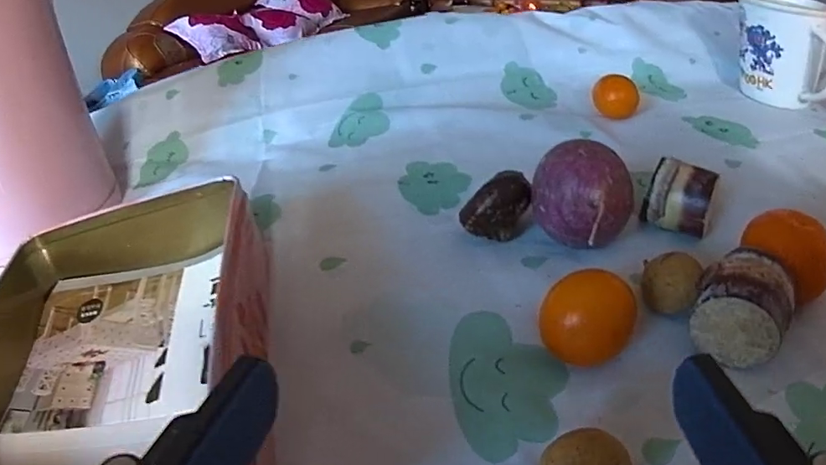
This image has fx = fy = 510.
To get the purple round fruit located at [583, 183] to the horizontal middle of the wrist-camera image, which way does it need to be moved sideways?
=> left
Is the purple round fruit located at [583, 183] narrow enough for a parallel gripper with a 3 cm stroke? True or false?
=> false
